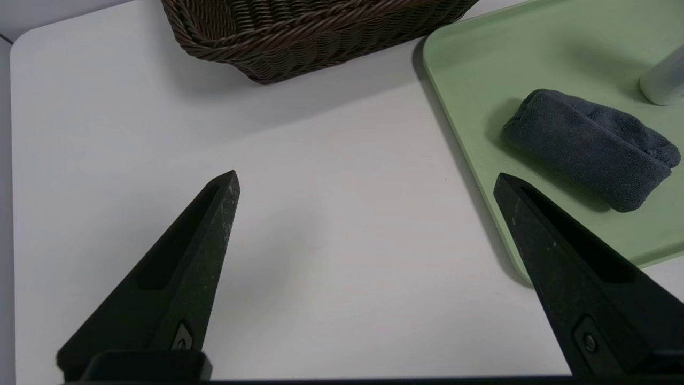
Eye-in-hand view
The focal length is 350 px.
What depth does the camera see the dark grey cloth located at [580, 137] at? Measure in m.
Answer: 0.265 m from the camera.
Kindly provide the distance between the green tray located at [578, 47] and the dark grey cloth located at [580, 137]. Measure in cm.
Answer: Approximately 14.1 cm.
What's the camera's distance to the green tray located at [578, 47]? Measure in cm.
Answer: About 34.3 cm.
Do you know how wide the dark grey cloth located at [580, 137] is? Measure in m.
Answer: Approximately 0.064 m.
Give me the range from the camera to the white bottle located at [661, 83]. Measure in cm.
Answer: Its depth is about 30.1 cm.
